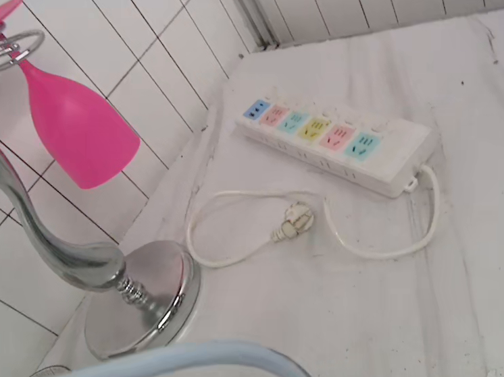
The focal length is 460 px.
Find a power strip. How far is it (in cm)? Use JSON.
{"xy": [370, 148], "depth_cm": 49.1}
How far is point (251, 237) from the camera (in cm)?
52.7
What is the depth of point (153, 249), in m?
0.554
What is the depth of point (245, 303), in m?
0.473
